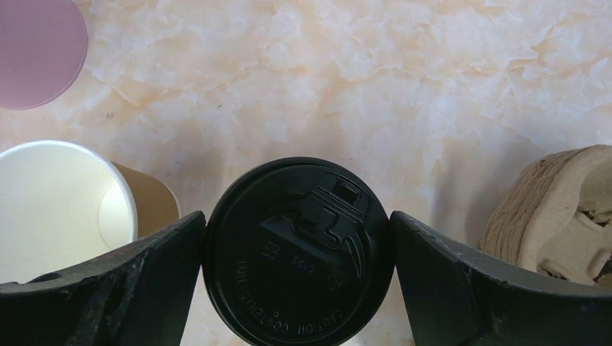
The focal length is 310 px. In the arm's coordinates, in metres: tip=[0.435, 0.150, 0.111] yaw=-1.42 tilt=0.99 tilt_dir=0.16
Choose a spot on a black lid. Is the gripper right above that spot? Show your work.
Black lid: pixel (298, 261)
Spot straight below the gripper: (297, 218)
Error right in the picture ~ 0.001 m
Error up in the picture ~ -0.017 m
Picture right, in the arm's axes = (cos(yaw), sin(yaw)) = (cos(-1.42), sin(-1.42)) = (0.150, -0.989)
Picture up, in the arm's axes = (-sin(yaw), cos(yaw)) = (0.989, 0.150)
Move = error right * picture right + error up * picture up = 0.001 * (0.150, -0.989) + (-0.017) * (0.989, 0.150) = (-0.017, -0.004) m
Goal = tip + move = (0.435, 0.150) + (-0.017, -0.004) = (0.418, 0.146) m
Distance to move = sqrt((-0.017)**2 + (-0.004)**2) = 0.017 m
Lined up (within 0.02 m)? 0.017 < 0.02, so yes
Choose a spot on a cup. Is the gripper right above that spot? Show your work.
Cup: pixel (81, 205)
Spot straight below the gripper: (297, 218)
Error right in the picture ~ -0.153 m
Error up in the picture ~ 0.007 m
Picture right, in the arm's axes = (cos(yaw), sin(yaw)) = (cos(-1.42), sin(-1.42)) = (0.150, -0.989)
Picture up, in the arm's axes = (-sin(yaw), cos(yaw)) = (0.989, 0.150)
Move = error right * picture right + error up * picture up = -0.153 * (0.150, -0.989) + 0.007 * (0.989, 0.150) = (-0.016, 0.152) m
Goal = tip + move = (0.435, 0.150) + (-0.016, 0.152) = (0.419, 0.302) m
Distance to move = sqrt((-0.016)**2 + 0.152**2) = 0.153 m
Lined up (within 0.02 m)? 0.153 >= 0.02, so no
